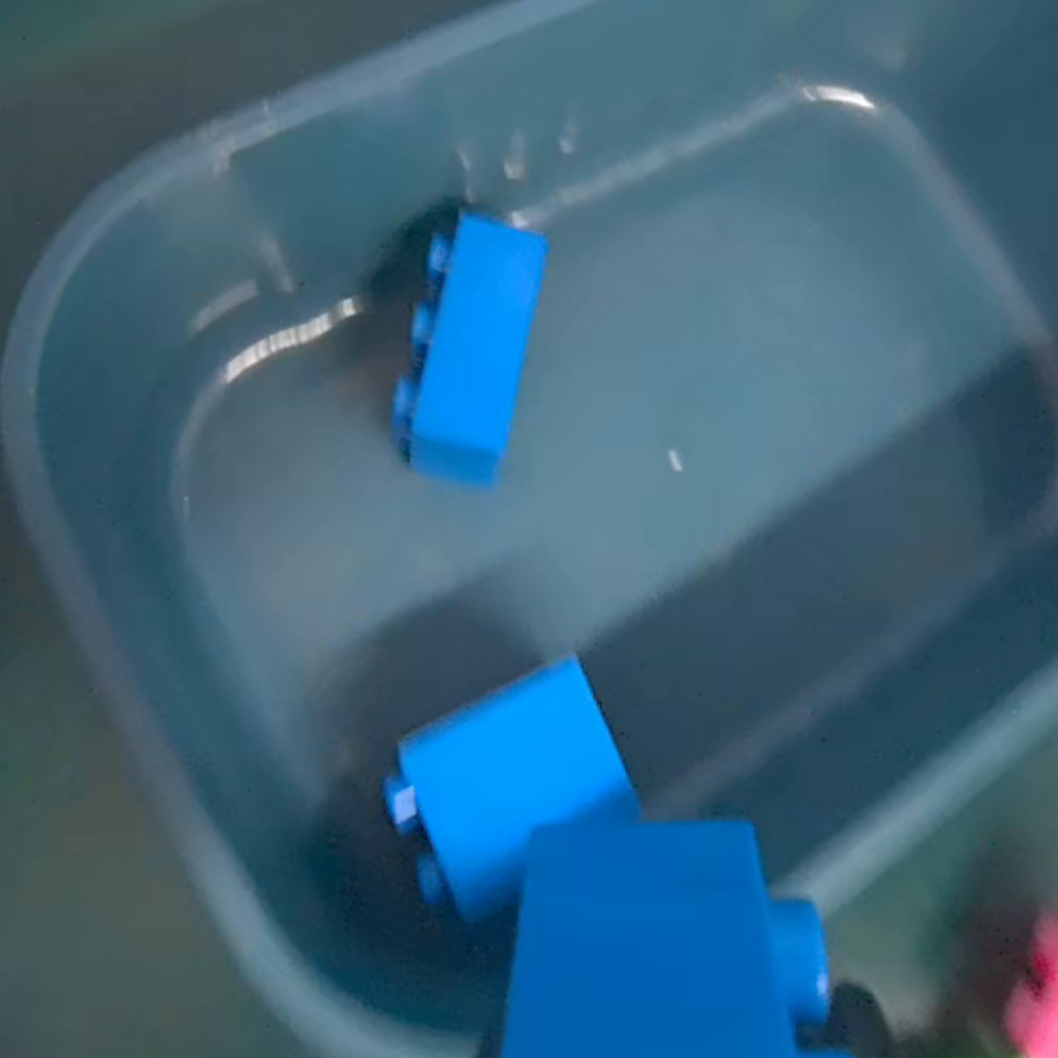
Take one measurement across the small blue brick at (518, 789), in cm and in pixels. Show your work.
Actual size ~ 3.9 cm
Edge pixels: (419, 839), (612, 743)
Apparent size = sqrt((612 - 419)**2 + (839 - 743)**2) = 216 px
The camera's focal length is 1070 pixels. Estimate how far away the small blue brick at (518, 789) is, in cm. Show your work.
Depth = focal length * actual size / apparent size = 1070 * 3.9 / 216 = 19.3 cm
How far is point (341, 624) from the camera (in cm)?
22.9
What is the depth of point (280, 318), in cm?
23.4
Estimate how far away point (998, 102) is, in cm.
28.0
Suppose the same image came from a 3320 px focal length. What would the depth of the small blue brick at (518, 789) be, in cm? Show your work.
Depth = focal length * actual size / apparent size = 3320 * 3.9 / 216 = 59.9 cm
